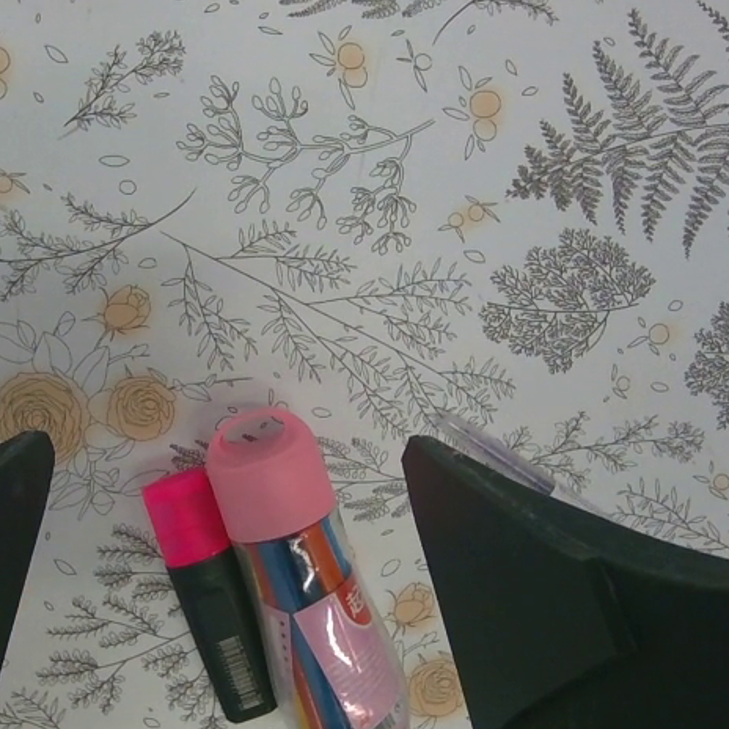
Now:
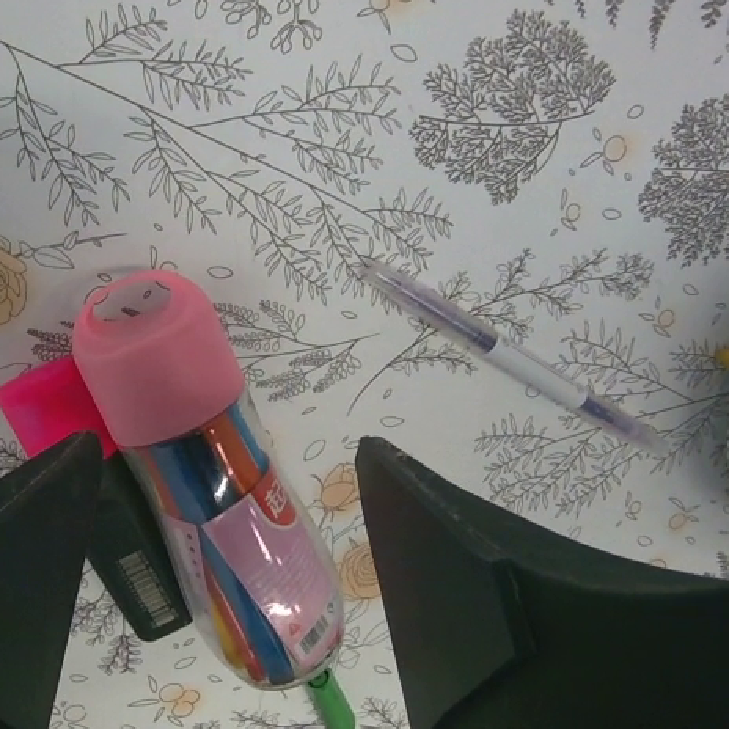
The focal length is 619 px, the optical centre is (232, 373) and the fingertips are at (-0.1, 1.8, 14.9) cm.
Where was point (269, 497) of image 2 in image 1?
[350, 598]
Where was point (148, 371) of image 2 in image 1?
[260, 484]
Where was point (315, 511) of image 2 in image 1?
[388, 623]
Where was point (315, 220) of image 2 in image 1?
[399, 377]
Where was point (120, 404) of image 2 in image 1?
[237, 508]
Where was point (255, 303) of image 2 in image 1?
[347, 439]
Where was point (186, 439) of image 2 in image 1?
[285, 541]
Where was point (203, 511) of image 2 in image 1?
[294, 602]
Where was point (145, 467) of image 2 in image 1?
[250, 561]
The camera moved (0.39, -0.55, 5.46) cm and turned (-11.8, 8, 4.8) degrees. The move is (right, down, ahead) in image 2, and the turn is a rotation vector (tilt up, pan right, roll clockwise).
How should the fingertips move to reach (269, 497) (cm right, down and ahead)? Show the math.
In image 1: (350, 598)
Lens distortion: small
Without the rotation = (350, 598) rotated by (11.8, -8, -4.8) degrees = (270, 453)
Shift in y = 453 - 497 = -44 px
Pixels from centre = 453 - 373 = 80 px
Depth = (focal length * move down - pixels from centre * move ahead) / shift = (619 * (-0.55) - 80 * 5.46) / (-44) = (-340.45 - 436.8) / (-44) = -777.25 / (-44) = 17.7 cm
Right of the camera = (x - centre x) * depth / focal length = (269 - 232) * 17.7 / 619 = 1.1 cm
Down from the camera = (y - centre y) * depth / focal length = (497 - 373) * 17.7 / 619 = 3.5 cm
From the fingertips = (right, down, depth) - fingertips = (1.1, 3.5, 17.7) - (-0.1, 1.8, 14.9) = (1.2, 1.7, 2.8) cm
Between the fingers? no
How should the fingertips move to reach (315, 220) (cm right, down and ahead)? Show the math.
In image 1: (399, 377)
Lens distortion: small
Without the rotation = (399, 377) rotated by (11.8, -8, -4.8) degrees = (306, 239)
Shift in y = 239 - 220 = 19 px
Pixels from centre = 239 - 373 = -134 px
Depth = (focal length * move down - pixels from centre * move ahead) / shift = (619 * (-0.55) - (-134) * 5.46) / 19 = (-340.45 - (-731.64)) / 19 = 391.19 / 19 = 20.6 cm
Right of the camera = (x - centre x) * depth / focal length = (315 - 232) * 20.6 / 619 = 2.8 cm
Down from the camera = (y - centre y) * depth / focal length = (220 - 373) * 20.6 / 619 = -5.1 cm
From the fingertips = (right, down, depth) - fingertips = (2.8, -5.1, 20.6) - (-0.1, 1.8, 14.9) = (2.9, -6.9, 5.7) cm
Between the fingers? no
